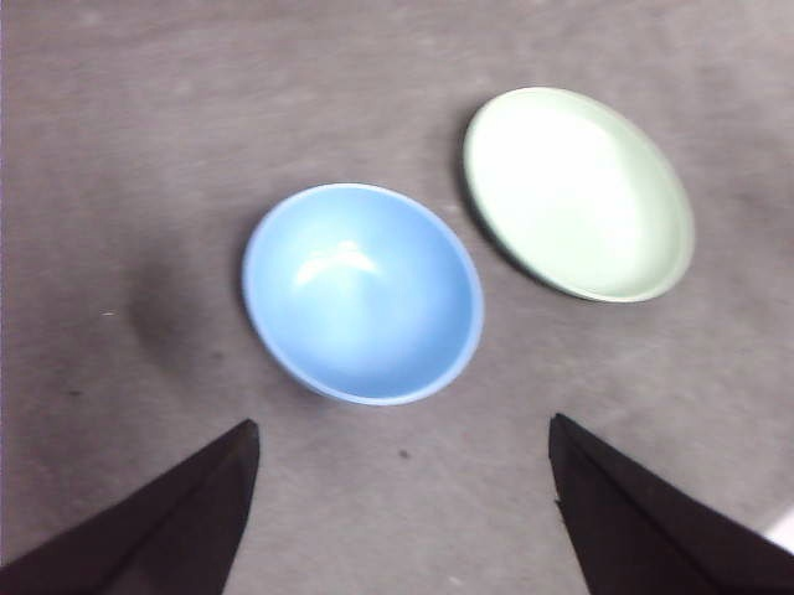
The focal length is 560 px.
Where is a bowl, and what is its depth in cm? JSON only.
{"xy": [362, 294], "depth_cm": 37.1}
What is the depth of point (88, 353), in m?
0.307
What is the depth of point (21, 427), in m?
0.283
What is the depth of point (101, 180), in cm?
34.9
